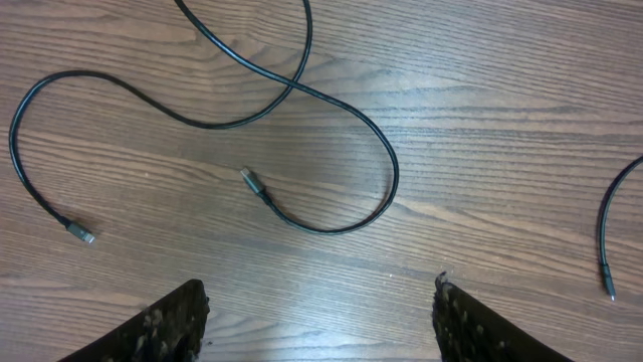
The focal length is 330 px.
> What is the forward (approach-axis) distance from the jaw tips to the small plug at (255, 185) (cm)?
21.9
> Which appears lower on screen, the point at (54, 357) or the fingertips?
the point at (54, 357)
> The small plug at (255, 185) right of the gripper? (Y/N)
N
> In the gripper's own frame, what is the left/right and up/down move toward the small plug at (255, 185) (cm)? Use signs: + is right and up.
(-6.6, -7.4)
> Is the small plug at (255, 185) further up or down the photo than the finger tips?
up
